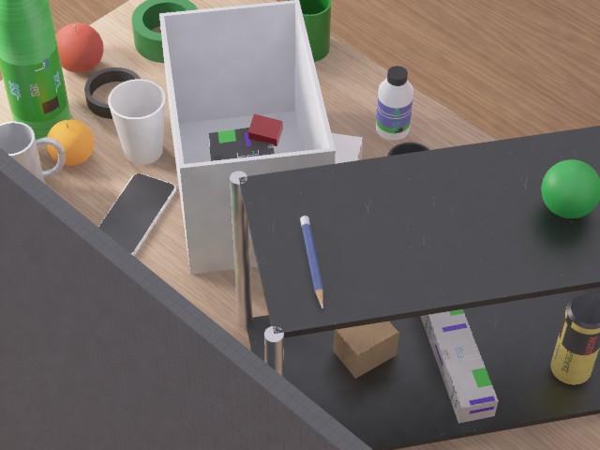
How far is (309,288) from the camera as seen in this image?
1370mm

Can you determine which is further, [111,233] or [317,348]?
[111,233]

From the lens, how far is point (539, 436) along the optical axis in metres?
1.59

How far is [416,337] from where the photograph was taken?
5.493ft

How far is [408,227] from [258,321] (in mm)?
343

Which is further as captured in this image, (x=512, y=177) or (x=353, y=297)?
(x=512, y=177)

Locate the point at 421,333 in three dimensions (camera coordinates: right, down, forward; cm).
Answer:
(16.3, 14.5, 167.8)

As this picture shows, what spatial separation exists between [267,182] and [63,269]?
0.27 meters

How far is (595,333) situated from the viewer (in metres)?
1.53

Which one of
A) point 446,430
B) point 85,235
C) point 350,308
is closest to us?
point 85,235

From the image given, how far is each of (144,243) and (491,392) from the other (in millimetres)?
542

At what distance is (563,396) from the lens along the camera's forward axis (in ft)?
5.30

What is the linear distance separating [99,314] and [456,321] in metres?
0.53

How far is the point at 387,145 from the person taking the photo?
1914 mm

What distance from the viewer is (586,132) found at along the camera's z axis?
1.52 m

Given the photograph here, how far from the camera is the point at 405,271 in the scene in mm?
1386

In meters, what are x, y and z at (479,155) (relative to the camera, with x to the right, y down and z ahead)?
(0.215, -0.084, 1.499)

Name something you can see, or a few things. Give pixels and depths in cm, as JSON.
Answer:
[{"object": "box", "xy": [366, 346], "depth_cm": 160.0}, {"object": "block", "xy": [265, 129], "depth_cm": 168.8}]
